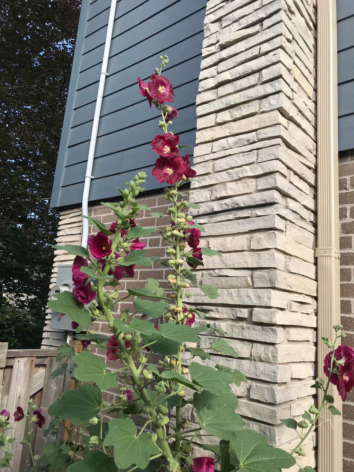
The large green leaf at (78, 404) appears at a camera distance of 1.2 metres.
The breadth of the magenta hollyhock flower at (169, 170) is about 0.1 metres.
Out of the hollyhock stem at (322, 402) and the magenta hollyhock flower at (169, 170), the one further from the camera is the magenta hollyhock flower.
